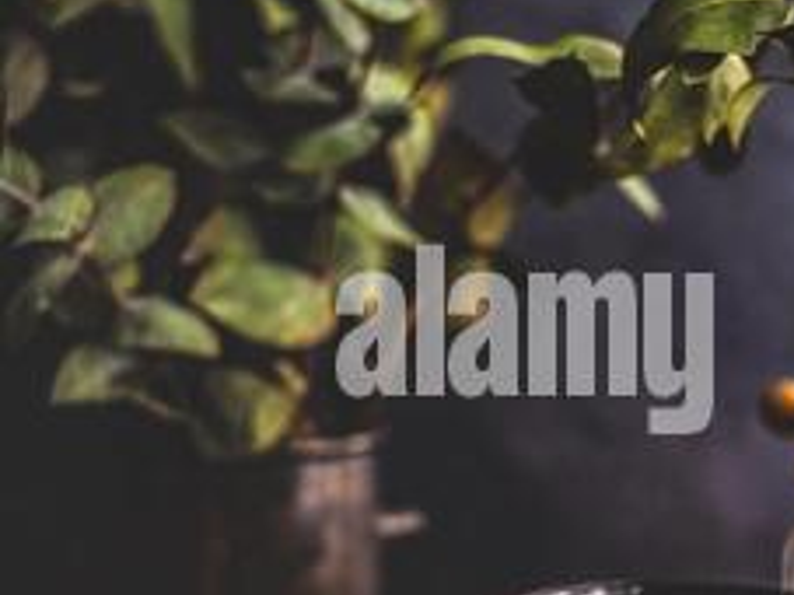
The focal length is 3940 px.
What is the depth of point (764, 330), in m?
1.234
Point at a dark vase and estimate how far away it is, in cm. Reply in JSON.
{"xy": [288, 554], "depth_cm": 114.0}
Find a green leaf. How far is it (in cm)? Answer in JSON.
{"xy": [536, 54], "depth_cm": 110.0}
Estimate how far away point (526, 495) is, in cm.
123.8
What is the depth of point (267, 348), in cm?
114.8
